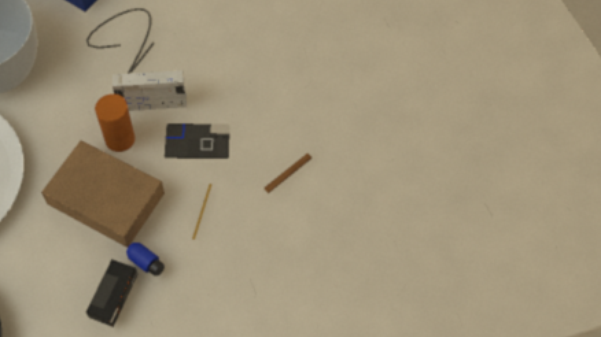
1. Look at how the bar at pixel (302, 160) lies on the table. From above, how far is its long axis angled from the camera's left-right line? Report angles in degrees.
43
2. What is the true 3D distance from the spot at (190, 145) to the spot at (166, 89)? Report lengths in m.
0.08
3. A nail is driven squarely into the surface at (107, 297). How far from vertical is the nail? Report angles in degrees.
0
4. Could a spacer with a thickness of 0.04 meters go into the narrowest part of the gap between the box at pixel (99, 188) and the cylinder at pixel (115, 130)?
No.
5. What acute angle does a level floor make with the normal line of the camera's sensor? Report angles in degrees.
62
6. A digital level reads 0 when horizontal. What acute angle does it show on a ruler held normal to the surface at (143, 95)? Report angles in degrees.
0
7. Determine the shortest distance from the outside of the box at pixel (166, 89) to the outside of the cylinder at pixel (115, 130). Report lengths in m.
0.02
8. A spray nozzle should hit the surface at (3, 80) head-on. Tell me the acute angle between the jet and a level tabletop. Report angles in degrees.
11
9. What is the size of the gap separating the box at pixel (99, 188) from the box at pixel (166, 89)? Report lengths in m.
0.08
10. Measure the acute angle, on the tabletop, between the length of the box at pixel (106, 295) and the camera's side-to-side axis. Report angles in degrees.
71
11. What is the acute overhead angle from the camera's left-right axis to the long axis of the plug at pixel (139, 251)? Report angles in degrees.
36
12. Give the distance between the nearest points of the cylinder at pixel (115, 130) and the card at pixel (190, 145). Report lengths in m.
0.04
